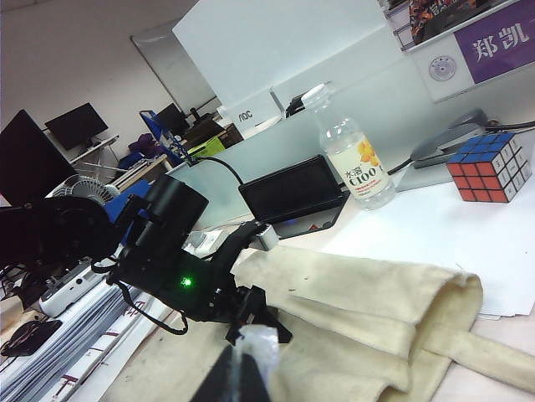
The arm's lateral step to align the jaws with the bag at x=359, y=311 is 9.3 cm right.
The remaining forward travel before the fingers are even with the bag at x=359, y=311 is 21.1 cm.
